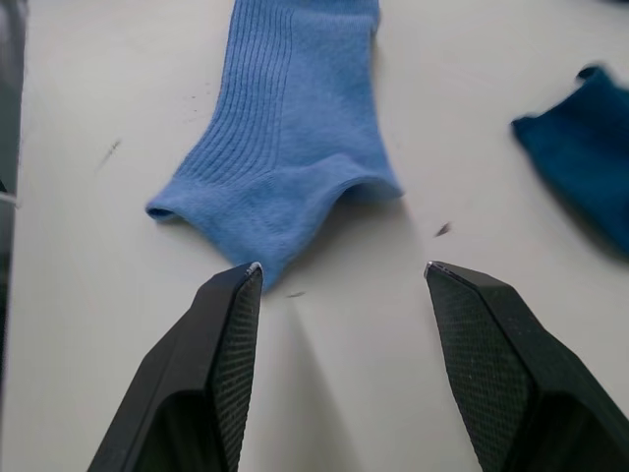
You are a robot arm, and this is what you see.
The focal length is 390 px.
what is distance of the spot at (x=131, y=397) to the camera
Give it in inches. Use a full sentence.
In camera coordinates, the spot at (x=131, y=397) has a depth of 2.4 in.
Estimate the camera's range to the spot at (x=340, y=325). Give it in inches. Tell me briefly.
The spot at (x=340, y=325) sits 5.0 in from the camera.
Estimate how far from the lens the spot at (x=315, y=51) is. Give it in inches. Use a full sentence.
The spot at (x=315, y=51) appears at a camera distance of 7.6 in.
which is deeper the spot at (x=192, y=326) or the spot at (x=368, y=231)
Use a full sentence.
Of the spot at (x=192, y=326) and the spot at (x=368, y=231), the more remote from the camera is the spot at (x=368, y=231).
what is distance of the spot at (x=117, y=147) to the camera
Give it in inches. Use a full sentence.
In this image, the depth of the spot at (x=117, y=147) is roughly 7.0 in.
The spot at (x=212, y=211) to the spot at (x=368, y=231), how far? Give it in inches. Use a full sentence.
The distance from the spot at (x=212, y=211) to the spot at (x=368, y=231) is 2.3 in.
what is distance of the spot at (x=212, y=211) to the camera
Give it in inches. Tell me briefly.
The depth of the spot at (x=212, y=211) is 5.8 in.
